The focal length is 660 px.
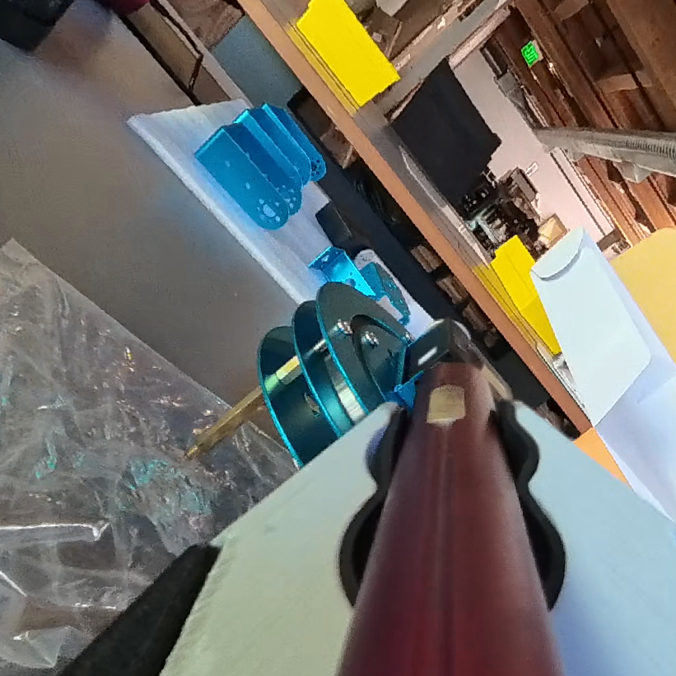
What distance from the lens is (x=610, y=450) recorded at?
60.4 centimetres

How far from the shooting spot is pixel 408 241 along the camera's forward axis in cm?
146.9

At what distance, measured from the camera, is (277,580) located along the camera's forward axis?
0.281 ft

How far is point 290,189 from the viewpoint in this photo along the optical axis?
20.58 inches

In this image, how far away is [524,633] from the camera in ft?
0.189

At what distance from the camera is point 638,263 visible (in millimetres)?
1339
